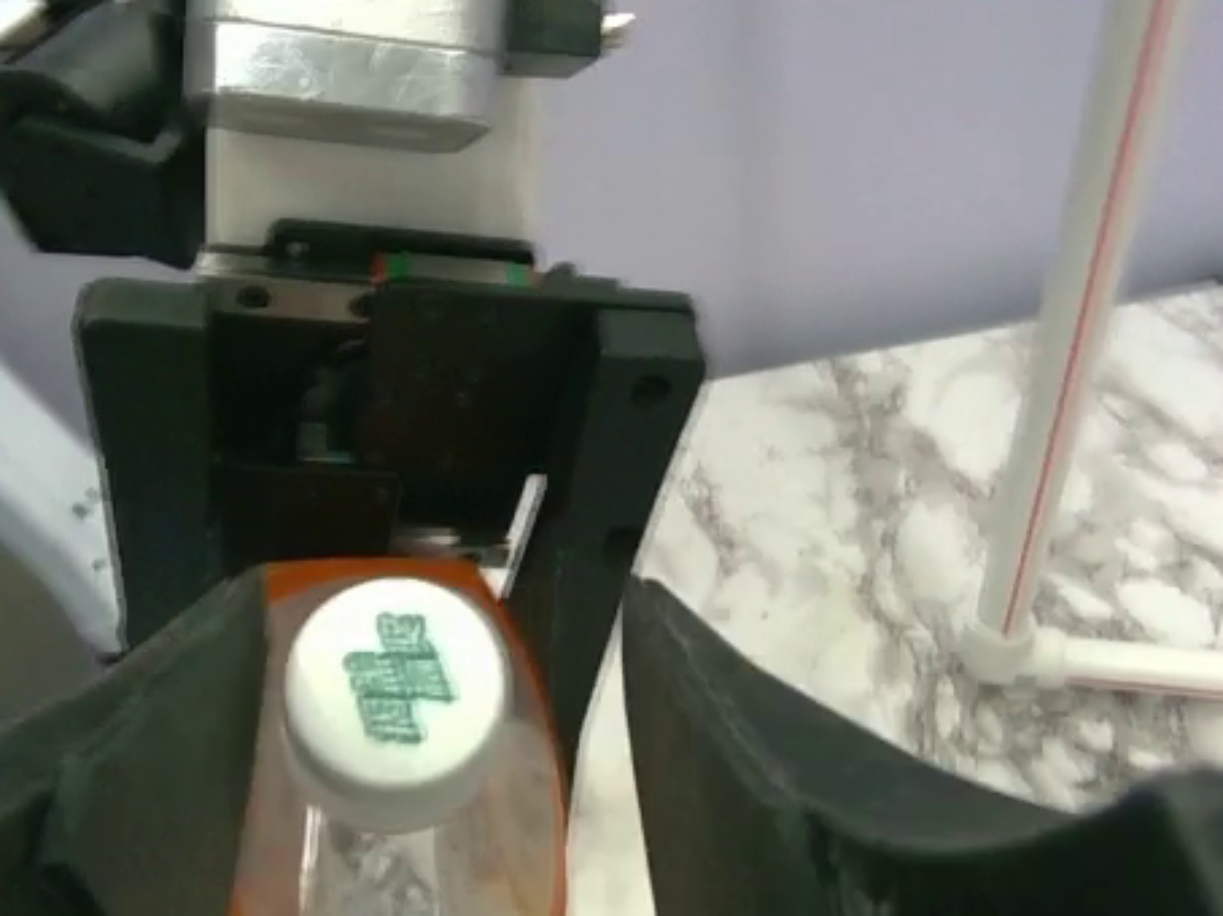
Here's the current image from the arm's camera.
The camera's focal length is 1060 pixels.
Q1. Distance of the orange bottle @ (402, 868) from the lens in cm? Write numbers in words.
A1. sixteen centimetres

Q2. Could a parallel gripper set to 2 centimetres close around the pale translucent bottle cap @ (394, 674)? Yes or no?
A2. no

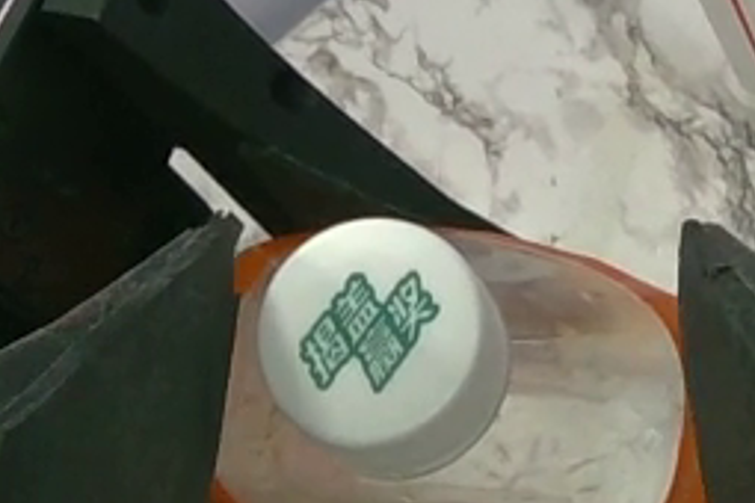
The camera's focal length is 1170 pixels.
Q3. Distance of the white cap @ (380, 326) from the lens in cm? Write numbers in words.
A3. fourteen centimetres

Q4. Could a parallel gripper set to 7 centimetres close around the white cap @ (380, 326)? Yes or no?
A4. yes

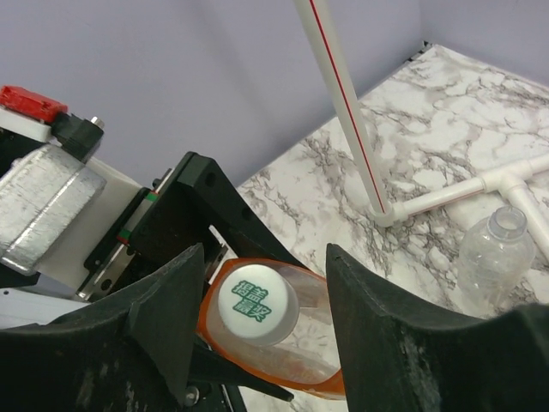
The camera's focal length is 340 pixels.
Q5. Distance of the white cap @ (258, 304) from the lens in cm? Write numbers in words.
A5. fourteen centimetres

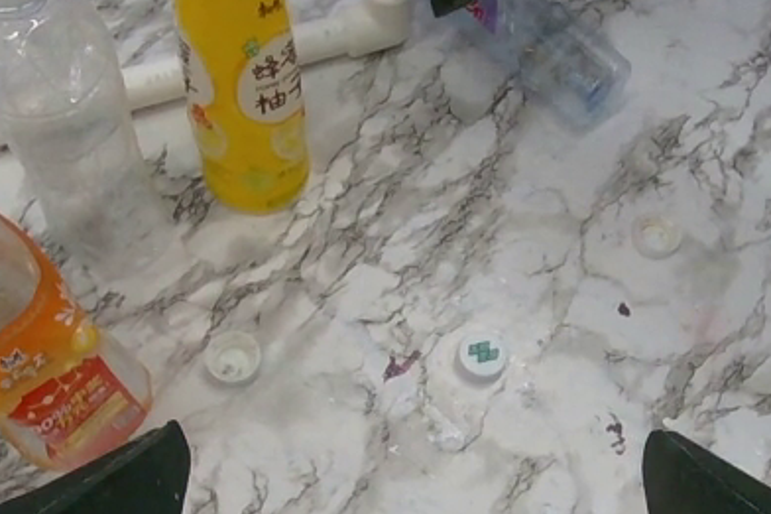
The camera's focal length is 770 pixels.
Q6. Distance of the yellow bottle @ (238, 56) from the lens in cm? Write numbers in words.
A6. thirty-seven centimetres

